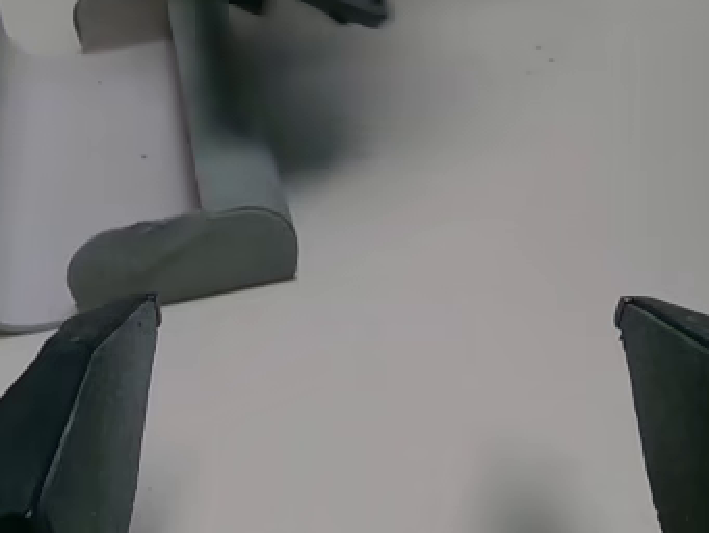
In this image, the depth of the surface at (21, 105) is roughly 0.289 m.
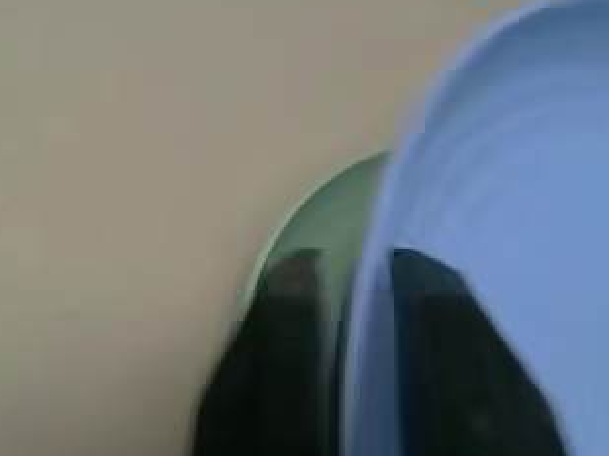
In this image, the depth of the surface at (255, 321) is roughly 0.098 m.
